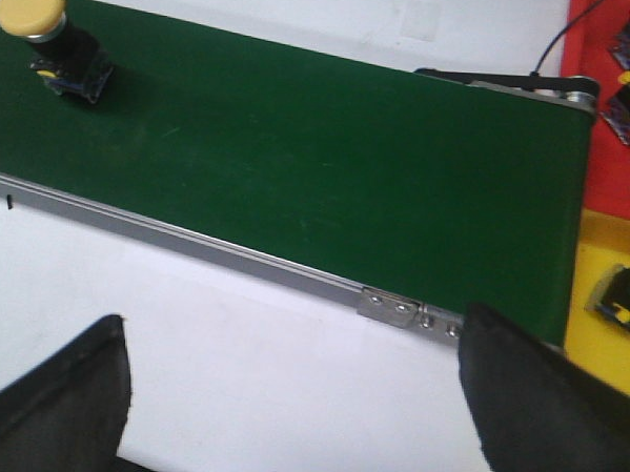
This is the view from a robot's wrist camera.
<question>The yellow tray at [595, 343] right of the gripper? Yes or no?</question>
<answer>Yes</answer>
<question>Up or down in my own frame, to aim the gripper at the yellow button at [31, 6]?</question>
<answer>up</answer>
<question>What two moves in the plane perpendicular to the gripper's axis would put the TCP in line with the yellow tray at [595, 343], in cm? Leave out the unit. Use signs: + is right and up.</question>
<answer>+19.5, -13.2</answer>
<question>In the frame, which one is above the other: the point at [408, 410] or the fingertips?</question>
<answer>The fingertips</answer>
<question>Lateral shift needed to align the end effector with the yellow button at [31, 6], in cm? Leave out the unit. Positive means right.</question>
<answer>-14.9</answer>
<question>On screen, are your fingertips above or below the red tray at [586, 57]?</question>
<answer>Below</answer>
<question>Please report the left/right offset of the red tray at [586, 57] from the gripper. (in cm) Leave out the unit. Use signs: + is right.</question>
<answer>+23.4</answer>
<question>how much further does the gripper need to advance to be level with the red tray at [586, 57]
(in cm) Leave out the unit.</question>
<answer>34.2</answer>
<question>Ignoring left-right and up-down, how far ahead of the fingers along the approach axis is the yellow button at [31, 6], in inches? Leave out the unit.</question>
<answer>8.4</answer>
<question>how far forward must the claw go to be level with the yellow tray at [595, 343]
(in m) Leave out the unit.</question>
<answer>0.192</answer>
